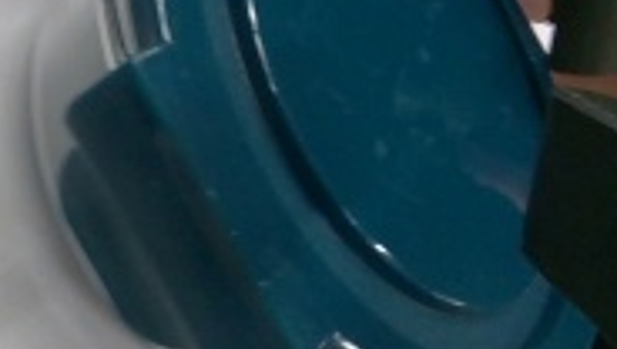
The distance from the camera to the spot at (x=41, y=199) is 6 in.
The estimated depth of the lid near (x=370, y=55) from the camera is 6 in.
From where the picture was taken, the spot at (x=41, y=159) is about 6 in away.
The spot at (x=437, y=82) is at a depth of 7 in.
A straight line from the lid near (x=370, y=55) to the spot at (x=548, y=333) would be 3 in long.
